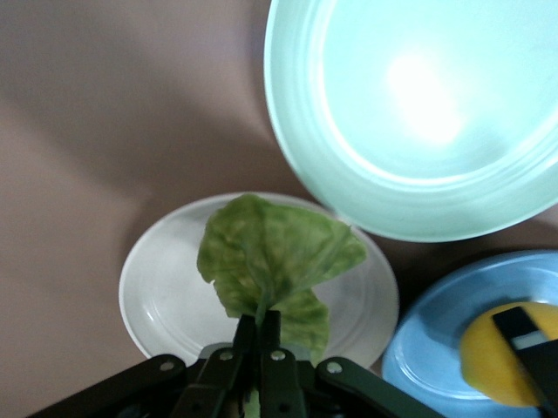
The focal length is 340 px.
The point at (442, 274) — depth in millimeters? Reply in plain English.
The depth is 250 millimeters.
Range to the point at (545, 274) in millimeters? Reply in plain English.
Maybe 238 millimeters.
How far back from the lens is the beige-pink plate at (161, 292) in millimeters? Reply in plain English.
It's roughly 249 millimeters from the lens.
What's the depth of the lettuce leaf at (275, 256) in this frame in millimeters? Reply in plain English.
155 millimeters or so.
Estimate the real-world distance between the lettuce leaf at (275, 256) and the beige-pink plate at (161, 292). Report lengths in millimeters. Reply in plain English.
Roughly 132 millimeters in a straight line.
